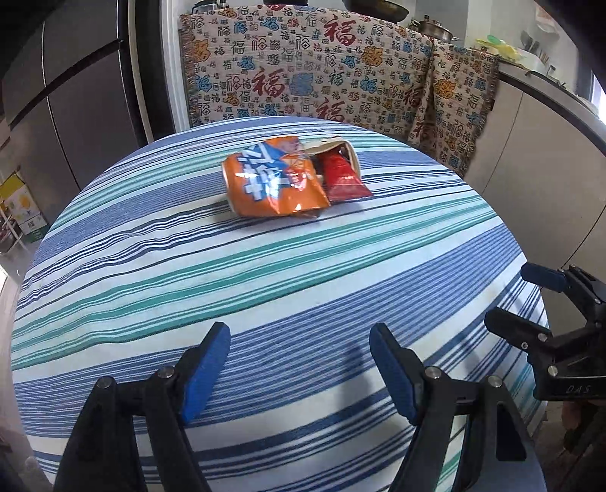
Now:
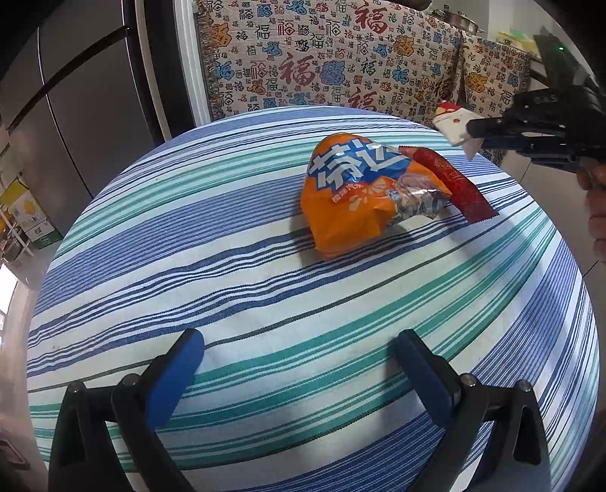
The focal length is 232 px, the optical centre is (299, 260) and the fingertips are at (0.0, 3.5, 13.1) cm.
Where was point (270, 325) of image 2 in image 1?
[161, 260]
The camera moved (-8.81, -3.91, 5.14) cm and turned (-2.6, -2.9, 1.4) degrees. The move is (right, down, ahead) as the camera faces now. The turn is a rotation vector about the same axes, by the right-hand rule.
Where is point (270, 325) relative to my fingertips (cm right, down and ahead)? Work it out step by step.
Match in image 1: (161, 260)
Lens distortion: too large to triangulate
Depth ≈ 11.9 cm
Right of the camera = (x − centre x) × depth ÷ focal length = (270 − 299) × 11.9 ÷ 232 = -1.5 cm
Down from the camera = (y − centre y) × depth ÷ focal length = (325 − 260) × 11.9 ÷ 232 = 3.3 cm
From the fingertips = (right, down, depth) − fingertips = (-1.5, 3.3, 11.9) − (0.0, 3.5, 13.1) = (-1.5, -0.2, -1.2) cm
Would closing now pinch that exact spot? yes
